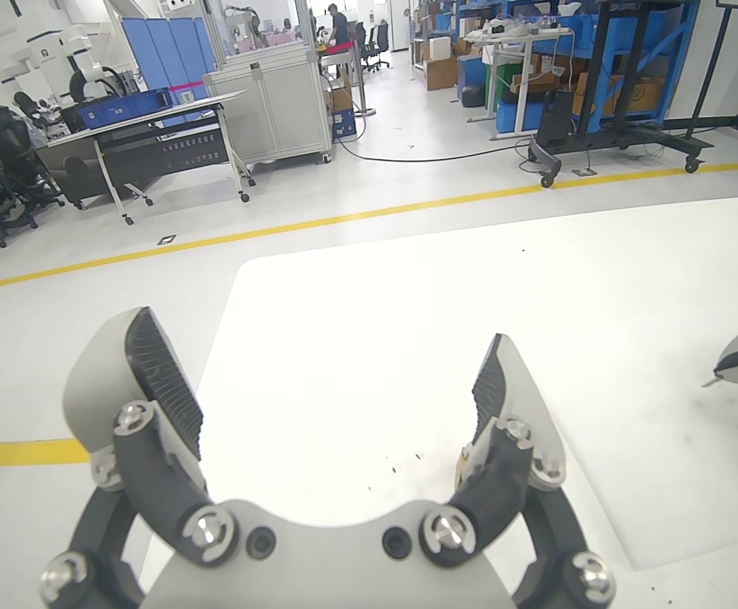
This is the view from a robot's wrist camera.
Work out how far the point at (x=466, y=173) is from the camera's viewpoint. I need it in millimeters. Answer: 2642
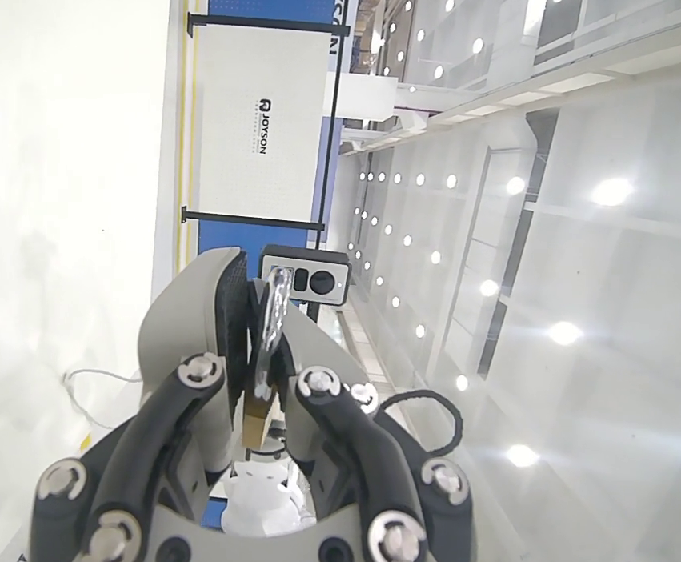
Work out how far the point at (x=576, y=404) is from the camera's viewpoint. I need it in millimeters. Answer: 4201
